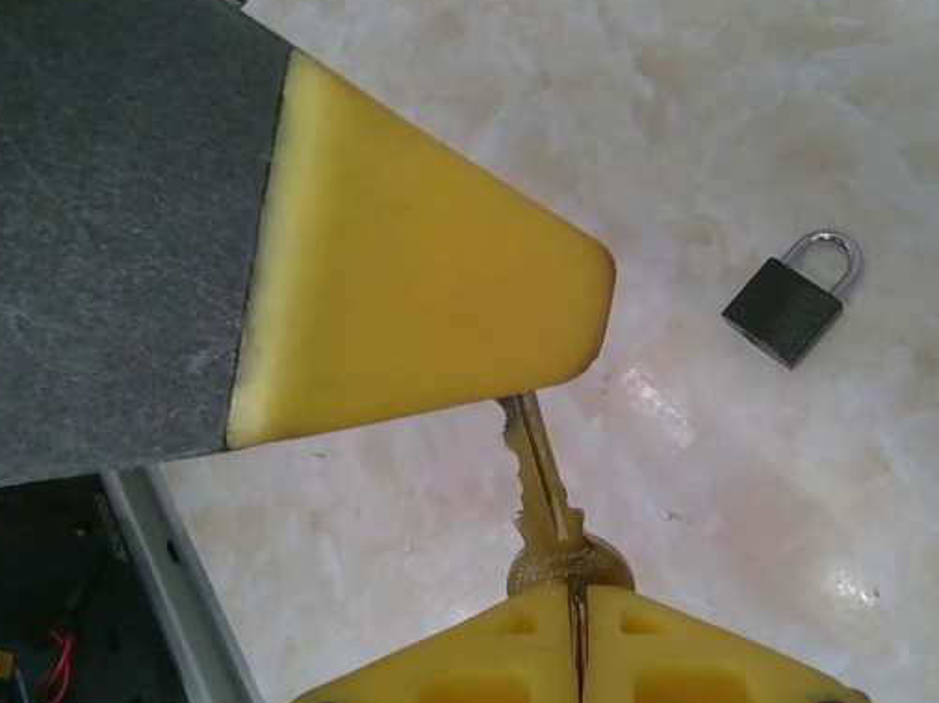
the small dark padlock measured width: 0.031 meters.
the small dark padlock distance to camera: 0.256 meters.
